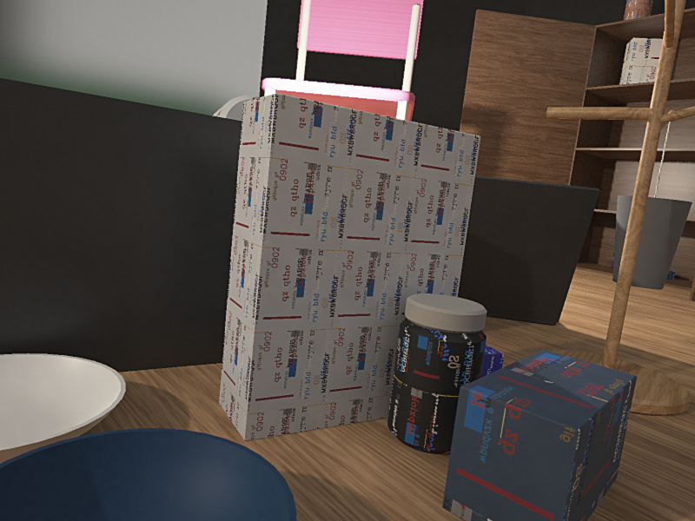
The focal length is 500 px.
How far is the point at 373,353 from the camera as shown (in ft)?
1.214

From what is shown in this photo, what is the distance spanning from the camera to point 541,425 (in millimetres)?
243

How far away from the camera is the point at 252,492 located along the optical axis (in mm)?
234

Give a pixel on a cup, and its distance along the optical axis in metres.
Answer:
(653, 239), 0.561 metres

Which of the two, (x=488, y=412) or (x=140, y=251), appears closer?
(x=488, y=412)

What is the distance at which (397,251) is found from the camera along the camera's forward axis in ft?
1.196

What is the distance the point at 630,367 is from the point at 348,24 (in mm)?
1547

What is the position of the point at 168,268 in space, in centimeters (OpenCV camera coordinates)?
(-15.2, 0.7, 42.3)

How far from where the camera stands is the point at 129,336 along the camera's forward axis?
41.6cm

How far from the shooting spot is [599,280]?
4.643 ft

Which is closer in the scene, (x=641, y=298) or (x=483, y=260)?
(x=483, y=260)

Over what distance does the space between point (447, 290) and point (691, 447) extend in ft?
0.755

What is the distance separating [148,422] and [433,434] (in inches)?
7.62

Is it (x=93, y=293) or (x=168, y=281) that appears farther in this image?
(x=168, y=281)

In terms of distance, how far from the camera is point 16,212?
36.0 cm

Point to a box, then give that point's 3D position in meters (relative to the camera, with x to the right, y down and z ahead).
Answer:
(538, 440), at (0.093, 0.088, 0.245)

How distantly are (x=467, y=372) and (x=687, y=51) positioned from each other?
1829mm

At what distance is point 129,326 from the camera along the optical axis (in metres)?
0.415

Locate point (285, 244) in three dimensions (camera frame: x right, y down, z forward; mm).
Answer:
(-40, -10, 319)

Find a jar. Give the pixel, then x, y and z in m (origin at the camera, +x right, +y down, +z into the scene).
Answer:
(434, 368), at (0.057, 0.071, 0.328)
